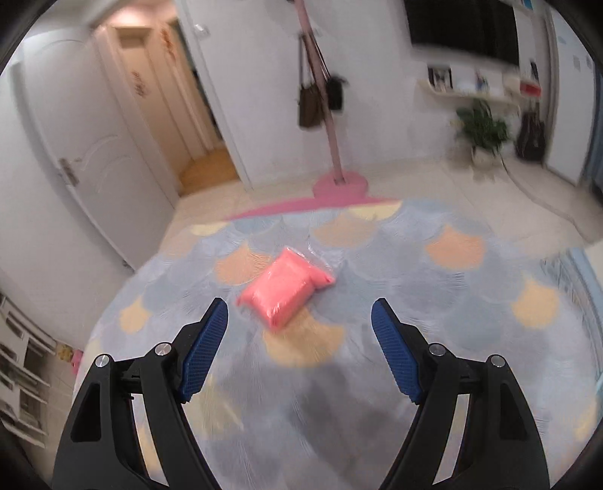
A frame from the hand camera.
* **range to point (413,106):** 126.0 centimetres
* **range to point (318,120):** 111.0 centimetres
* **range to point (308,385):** 13.7 centimetres
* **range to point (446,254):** 17.3 centimetres
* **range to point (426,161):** 153.9 centimetres
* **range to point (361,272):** 18.5 centimetres
